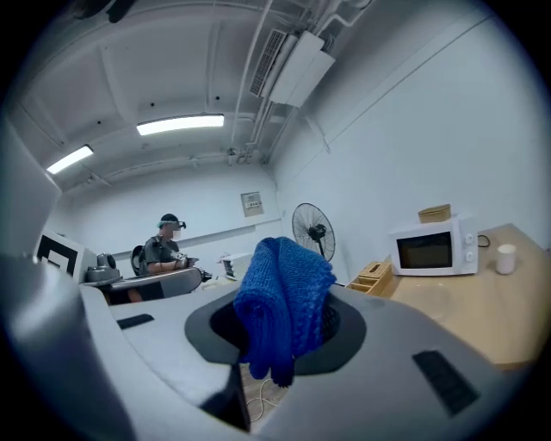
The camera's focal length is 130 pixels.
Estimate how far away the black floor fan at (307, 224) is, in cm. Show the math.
Actual size ≈ 65.3 cm
Endpoints: (293, 216), (334, 241)
Size in the image = sqrt((334 - 293)^2 + (241 - 216)^2) = 48 px
Depth = focal length * actual size / size in the image = 130 * 65.3 / 48 = 176.9 cm
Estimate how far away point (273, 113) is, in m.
2.135
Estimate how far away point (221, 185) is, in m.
2.949
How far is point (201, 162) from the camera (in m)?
2.770
